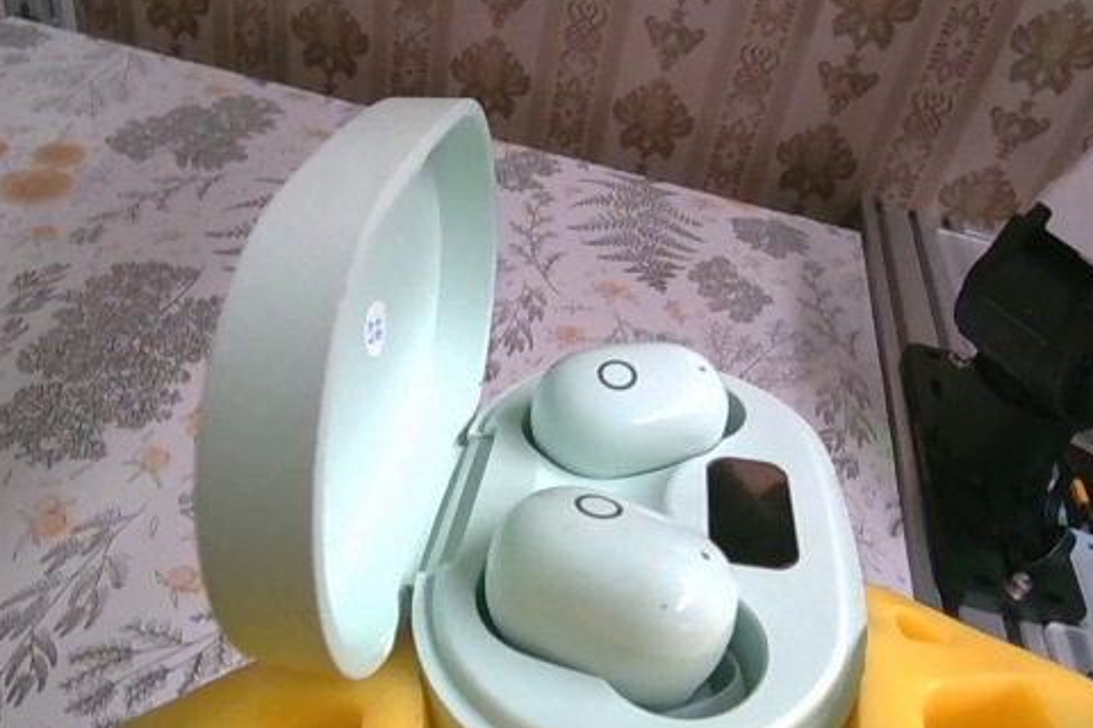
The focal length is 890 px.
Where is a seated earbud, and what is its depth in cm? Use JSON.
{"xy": [609, 590], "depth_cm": 6.8}
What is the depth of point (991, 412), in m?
0.455
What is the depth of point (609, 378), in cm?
9.1
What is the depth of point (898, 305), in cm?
62.6
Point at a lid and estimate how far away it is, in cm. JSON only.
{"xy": [356, 269], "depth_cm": 5.6}
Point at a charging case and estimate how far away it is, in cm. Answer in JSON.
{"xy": [356, 481], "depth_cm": 7.7}
